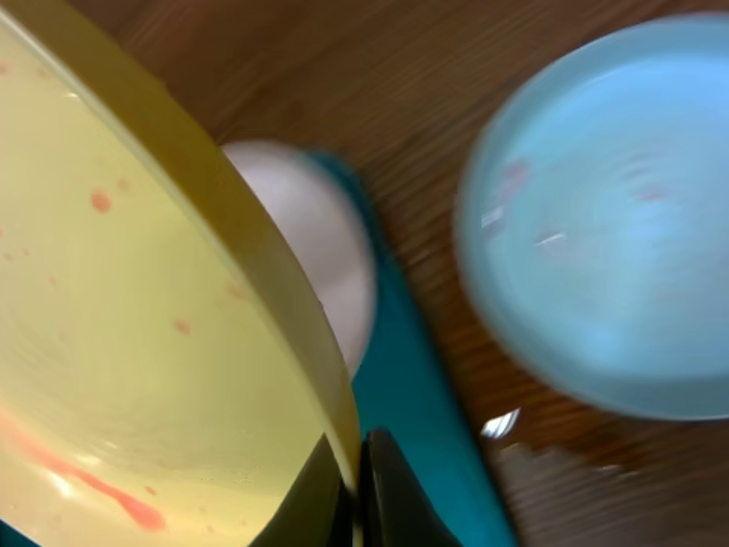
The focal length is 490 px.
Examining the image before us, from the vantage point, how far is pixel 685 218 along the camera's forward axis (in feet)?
0.763

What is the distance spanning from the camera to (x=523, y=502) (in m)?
0.254

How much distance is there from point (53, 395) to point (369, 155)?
0.224m

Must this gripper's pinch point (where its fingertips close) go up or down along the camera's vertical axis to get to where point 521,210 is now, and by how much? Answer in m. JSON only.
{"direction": "up", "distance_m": 0.069}

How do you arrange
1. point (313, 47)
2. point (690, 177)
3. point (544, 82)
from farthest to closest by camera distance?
point (313, 47) → point (544, 82) → point (690, 177)

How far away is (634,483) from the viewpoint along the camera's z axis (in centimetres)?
23.4

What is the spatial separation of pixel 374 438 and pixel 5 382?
5.13 inches

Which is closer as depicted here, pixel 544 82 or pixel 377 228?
pixel 544 82

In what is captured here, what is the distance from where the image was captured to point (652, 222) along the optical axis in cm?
23.8

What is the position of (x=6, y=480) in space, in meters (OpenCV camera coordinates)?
(-0.117, 0.068, 0.158)

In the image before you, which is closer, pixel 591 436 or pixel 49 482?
pixel 49 482

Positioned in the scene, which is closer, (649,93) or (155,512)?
(155,512)

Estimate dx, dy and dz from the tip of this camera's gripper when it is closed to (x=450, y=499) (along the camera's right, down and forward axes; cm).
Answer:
(4.8, 8.8, 17.3)

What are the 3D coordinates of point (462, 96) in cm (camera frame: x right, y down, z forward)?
(5.8, -10.4, 29.0)

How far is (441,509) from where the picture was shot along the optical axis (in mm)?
269

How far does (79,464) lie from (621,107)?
0.278 metres

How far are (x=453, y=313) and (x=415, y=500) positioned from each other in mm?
219

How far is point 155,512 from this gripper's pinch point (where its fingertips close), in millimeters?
91

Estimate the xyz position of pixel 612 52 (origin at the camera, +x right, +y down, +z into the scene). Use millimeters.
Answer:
(124, -110, 245)

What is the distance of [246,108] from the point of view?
0.361 meters

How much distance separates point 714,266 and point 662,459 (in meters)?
0.092

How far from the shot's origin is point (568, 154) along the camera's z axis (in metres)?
0.257

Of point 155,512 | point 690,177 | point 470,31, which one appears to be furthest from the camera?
point 470,31

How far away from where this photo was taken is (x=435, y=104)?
297 mm

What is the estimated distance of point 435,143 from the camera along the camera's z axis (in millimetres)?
295

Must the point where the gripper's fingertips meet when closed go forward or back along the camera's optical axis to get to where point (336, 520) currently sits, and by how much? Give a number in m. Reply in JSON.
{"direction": "back", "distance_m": 0.029}

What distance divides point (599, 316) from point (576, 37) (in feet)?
0.493
